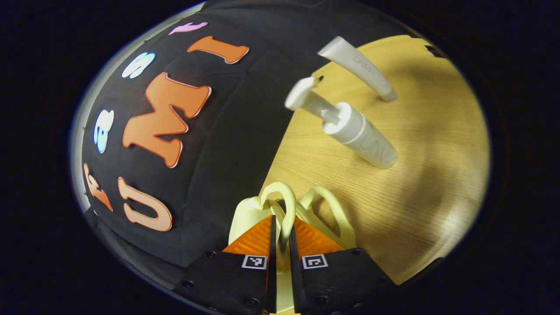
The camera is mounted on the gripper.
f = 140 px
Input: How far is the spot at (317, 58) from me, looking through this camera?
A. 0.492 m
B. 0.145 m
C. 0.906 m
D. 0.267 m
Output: A. 0.492 m
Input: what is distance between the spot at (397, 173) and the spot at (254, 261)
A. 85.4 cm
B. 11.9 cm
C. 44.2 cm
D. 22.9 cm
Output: D. 22.9 cm
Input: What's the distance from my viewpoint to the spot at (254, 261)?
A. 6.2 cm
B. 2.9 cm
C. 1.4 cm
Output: A. 6.2 cm
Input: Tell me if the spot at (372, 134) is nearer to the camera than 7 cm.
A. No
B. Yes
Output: A. No
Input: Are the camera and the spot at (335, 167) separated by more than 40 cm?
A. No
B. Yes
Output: A. No
